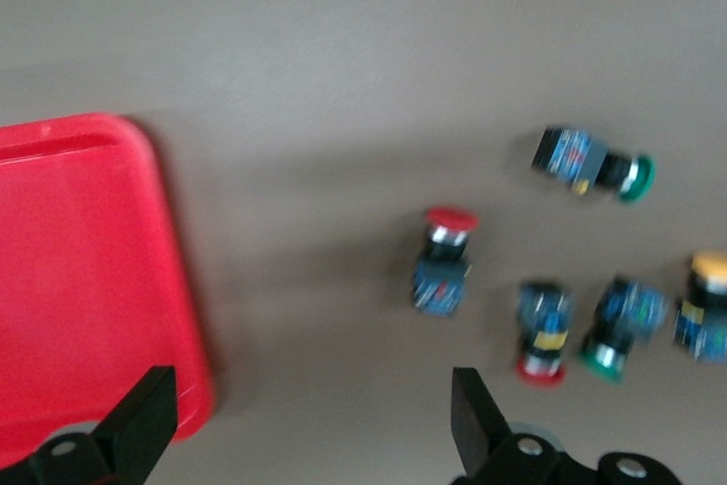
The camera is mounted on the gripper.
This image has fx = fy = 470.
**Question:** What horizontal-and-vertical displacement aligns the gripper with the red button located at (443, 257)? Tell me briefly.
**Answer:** About 8.5 cm right and 0.2 cm up.

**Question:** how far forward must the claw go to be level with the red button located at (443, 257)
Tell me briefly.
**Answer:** 19.5 cm along the approach axis.

